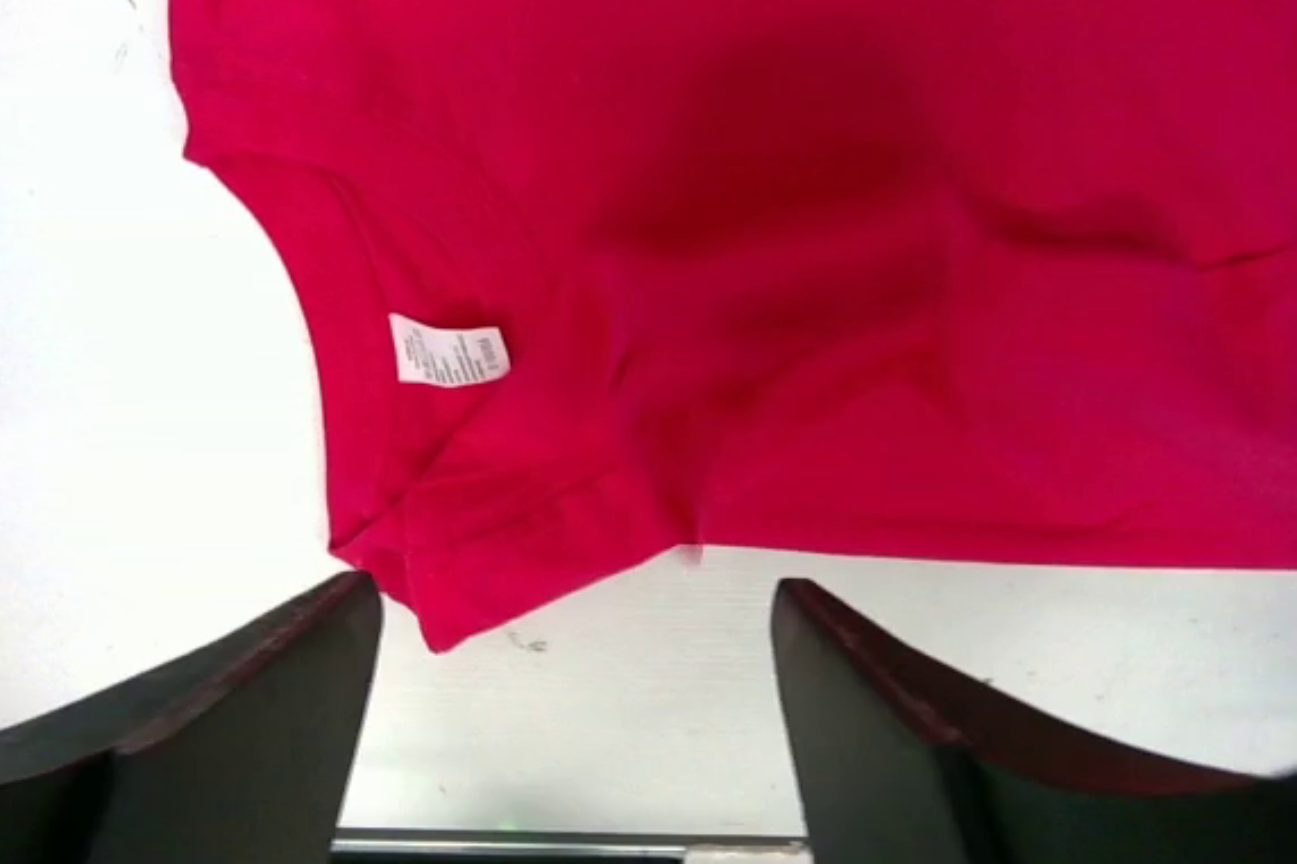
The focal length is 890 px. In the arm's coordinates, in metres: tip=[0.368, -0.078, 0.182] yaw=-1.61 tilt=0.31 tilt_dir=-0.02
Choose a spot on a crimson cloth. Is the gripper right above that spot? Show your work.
Crimson cloth: at (921, 241)
Going straight down, the gripper lands at: (594, 279)
Offset right in the picture ≈ 0.099 m
Offset up in the picture ≈ 0.014 m
Picture right, in the arm's axes = (cos(yaw), sin(yaw)) = (cos(-1.61), sin(-1.61)) = (-0.039, -0.999)
Picture up, in the arm's axes = (-sin(yaw), cos(yaw)) = (0.999, -0.039)
Move = offset right × picture right + offset up × picture up = 0.099 × (-0.039, -0.999) + 0.014 × (0.999, -0.039) = (0.010, -0.099) m
Target = tip + move = (0.368, -0.078) + (0.010, -0.099) = (0.378, -0.177) m
Length of the move = √(0.010² + (-0.099)²) = 0.100 m
Lined up (within 0.02 m)? 0.100 ≥ 0.02, so no
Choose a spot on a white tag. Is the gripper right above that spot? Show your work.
White tag: at (443, 359)
Going straight down, the gripper lands at: (594, 279)
Offset right in the picture ≈ -0.053 m
Offset up in the picture ≈ -0.033 m
Picture right, in the arm's axes = (cos(yaw), sin(yaw)) = (cos(-1.61), sin(-1.61)) = (-0.039, -0.999)
Picture up, in the arm's axes = (-sin(yaw), cos(yaw)) = (0.999, -0.039)
Move = offset right × picture right + offset up × picture up = -0.053 × (-0.039, -0.999) + (-0.033) × (0.999, -0.039) = (-0.031, 0.054) m
Target = tip + move = (0.368, -0.078) + (-0.031, 0.054) = (0.337, -0.024) m
Length of the move = √((-0.031)² + 0.054²) = 0.062 m
Lined up (within 0.02 m)? 0.062 ≥ 0.02, so no
